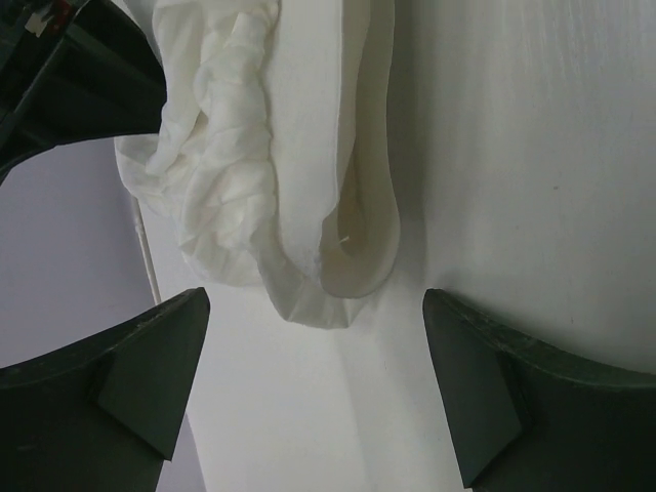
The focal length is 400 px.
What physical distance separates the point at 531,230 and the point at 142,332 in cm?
11.2

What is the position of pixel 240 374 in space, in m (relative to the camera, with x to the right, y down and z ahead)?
(-0.079, 0.111, 0.357)

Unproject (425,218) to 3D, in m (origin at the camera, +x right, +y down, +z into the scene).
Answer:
(0.036, -0.012, 0.150)

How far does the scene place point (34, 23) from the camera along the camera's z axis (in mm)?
188

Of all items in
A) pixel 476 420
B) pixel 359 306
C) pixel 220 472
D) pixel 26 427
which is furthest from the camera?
pixel 220 472

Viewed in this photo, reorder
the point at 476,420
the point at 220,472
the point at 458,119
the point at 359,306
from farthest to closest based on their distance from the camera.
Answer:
the point at 220,472 > the point at 359,306 > the point at 458,119 > the point at 476,420

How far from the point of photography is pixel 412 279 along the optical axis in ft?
0.531

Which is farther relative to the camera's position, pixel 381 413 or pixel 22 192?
pixel 22 192

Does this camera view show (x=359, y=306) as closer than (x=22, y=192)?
Yes

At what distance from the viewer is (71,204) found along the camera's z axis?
587 mm

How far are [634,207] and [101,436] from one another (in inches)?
5.25

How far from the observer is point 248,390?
13.62 inches

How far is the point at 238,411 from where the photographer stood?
382 millimetres

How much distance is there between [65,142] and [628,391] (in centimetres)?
26.2

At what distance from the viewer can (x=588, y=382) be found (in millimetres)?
62

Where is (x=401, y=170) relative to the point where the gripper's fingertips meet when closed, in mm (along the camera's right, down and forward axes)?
(34, -47, 6)

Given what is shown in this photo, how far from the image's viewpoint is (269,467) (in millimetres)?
340

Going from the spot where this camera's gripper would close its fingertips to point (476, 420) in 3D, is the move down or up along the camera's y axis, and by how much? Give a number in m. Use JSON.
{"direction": "down", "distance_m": 0.027}

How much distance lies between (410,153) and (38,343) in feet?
1.969

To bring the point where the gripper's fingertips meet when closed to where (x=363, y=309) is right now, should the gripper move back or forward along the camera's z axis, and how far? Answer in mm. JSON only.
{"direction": "forward", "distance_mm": 43}

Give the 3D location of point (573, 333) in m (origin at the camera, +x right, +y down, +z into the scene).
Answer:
(0.070, 0.024, 0.115)

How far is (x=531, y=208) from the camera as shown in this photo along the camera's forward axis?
0.389 ft

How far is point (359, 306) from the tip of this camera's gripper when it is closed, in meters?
0.047

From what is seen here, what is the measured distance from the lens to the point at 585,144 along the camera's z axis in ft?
0.342

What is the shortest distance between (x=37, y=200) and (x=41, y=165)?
52mm

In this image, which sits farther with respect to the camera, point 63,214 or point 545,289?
point 63,214

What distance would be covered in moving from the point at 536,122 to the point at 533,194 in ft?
0.066
